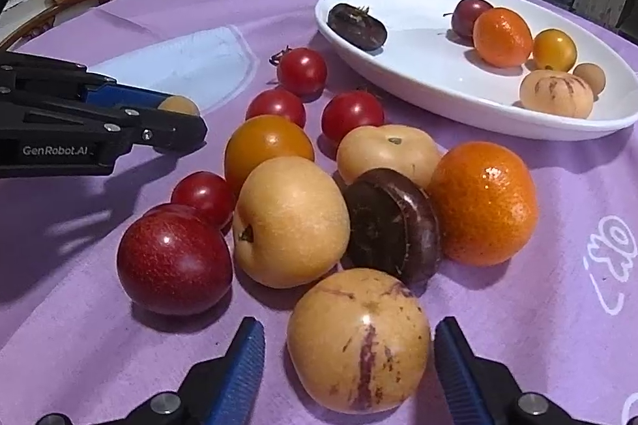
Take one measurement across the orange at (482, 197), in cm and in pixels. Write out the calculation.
Actual size ~ 4.7 cm
Edge pixels: (468, 142), (500, 263)
Size in pixels = sqrt((500 - 468)**2 + (263 - 142)**2) = 125 px
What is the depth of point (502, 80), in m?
0.256
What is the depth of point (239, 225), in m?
0.139
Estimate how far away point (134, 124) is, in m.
0.151
